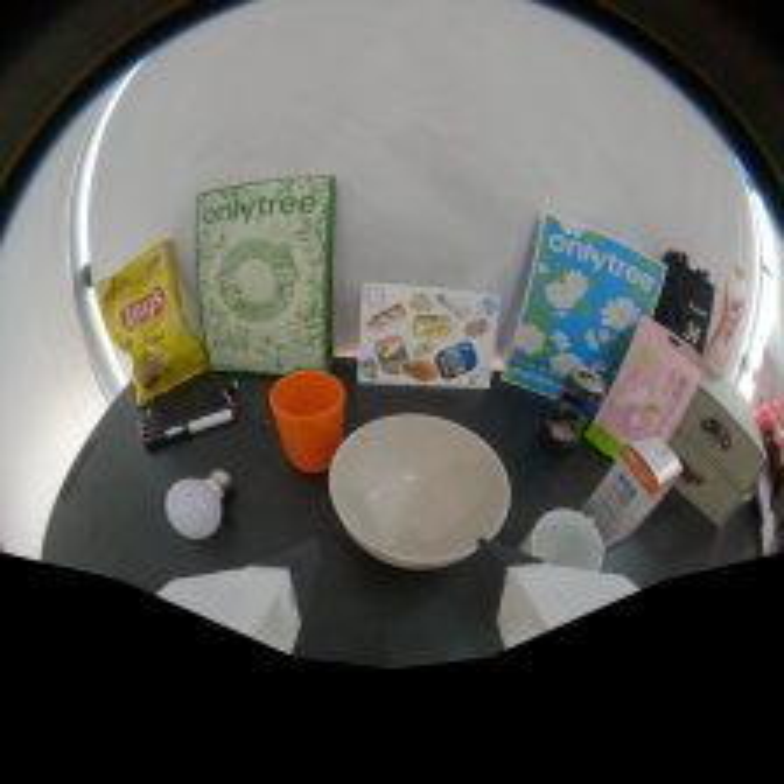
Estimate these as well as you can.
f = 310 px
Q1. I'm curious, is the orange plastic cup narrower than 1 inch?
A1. No.

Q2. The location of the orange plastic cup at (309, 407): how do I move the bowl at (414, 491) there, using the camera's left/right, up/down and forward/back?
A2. Left by 4.6 inches, up by 3.4 inches and forward by 1.3 inches.

